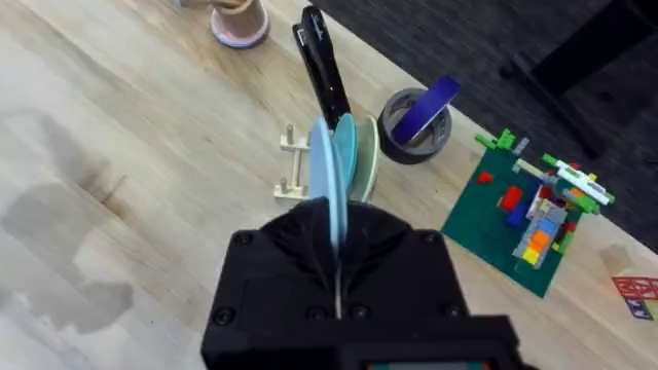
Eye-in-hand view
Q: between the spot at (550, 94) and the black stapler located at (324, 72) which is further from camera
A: The spot at (550, 94).
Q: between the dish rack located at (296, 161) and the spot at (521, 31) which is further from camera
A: The spot at (521, 31).
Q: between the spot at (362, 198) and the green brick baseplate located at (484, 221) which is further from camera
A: The green brick baseplate located at (484, 221).
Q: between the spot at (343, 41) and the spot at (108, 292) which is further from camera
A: The spot at (343, 41).
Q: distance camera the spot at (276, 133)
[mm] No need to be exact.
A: 518 millimeters.
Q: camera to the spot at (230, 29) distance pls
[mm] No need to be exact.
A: 514 millimeters.
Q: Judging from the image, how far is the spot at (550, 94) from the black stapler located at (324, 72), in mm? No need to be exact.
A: 1316 millimeters.
